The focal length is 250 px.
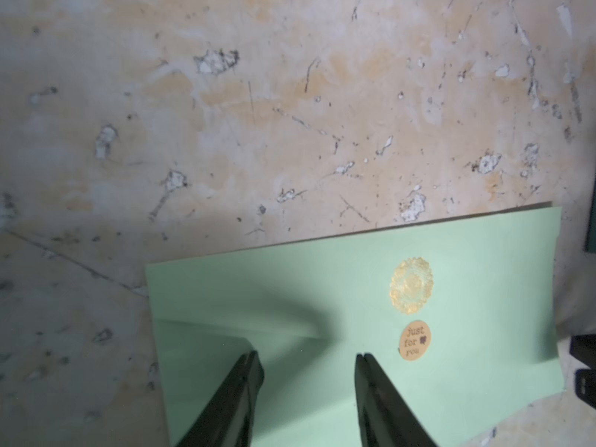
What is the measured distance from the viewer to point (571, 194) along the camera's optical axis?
0.146 m

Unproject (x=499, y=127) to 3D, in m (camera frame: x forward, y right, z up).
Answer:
(0.126, 0.107, 0.047)

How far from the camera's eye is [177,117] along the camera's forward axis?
0.085 metres

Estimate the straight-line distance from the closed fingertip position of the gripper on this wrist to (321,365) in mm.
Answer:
10

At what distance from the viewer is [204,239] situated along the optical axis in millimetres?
90

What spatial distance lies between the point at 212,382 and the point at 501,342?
0.155 meters

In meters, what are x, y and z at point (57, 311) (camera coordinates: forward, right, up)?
(0.080, -0.074, -0.025)

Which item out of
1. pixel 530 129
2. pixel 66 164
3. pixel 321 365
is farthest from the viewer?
pixel 530 129

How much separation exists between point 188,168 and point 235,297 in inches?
1.80

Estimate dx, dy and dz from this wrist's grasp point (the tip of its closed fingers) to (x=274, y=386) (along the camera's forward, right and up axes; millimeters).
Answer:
(2, -14, -8)

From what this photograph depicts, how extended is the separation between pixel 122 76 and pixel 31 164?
0.116ft

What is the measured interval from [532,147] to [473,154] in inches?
1.81

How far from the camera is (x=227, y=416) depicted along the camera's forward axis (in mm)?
72

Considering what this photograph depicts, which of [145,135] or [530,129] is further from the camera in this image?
[530,129]

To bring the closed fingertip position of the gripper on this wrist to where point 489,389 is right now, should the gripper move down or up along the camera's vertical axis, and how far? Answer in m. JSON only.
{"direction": "down", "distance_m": 0.038}

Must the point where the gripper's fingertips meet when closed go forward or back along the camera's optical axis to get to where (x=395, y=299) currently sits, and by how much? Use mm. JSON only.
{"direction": "forward", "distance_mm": 19}

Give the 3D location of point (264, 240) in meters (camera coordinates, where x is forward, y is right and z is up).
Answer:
(0.095, -0.012, -0.006)

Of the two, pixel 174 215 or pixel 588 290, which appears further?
pixel 588 290

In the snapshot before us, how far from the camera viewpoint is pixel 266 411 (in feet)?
0.316

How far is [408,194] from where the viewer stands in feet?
0.370

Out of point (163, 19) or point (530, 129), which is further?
point (530, 129)

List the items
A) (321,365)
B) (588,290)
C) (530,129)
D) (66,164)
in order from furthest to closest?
(588,290) → (530,129) → (321,365) → (66,164)

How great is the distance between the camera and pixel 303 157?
9.8 centimetres

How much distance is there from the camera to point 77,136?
0.258 feet

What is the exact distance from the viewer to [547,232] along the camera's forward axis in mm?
143

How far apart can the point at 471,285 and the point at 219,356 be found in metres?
0.126

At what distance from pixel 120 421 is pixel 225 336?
0.042 metres
